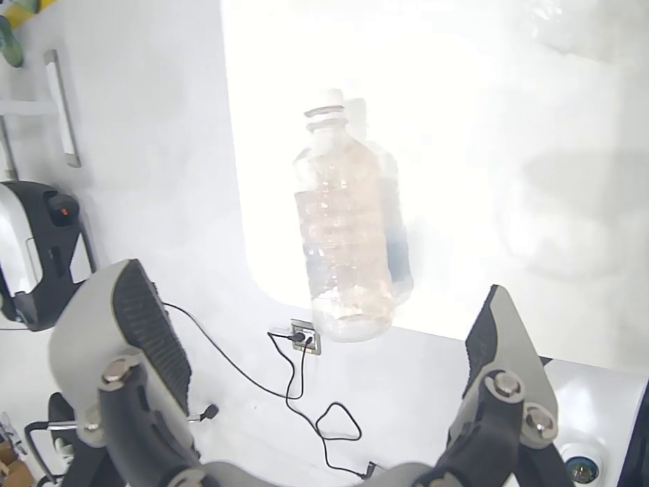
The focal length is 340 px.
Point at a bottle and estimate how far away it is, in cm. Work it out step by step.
Location: (338, 174)
Edge pixels: (327, 90), (355, 340)
Span in the image = sqrt((355 - 327)^2 + (340 - 90)^2) = 252 px
True span: about 18.6 cm
Distance = focal length * true span / span in the image = 340 * 18.6 / 252 = 25.1 cm
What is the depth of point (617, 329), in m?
0.218
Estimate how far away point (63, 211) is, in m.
1.470
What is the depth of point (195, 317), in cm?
139.4
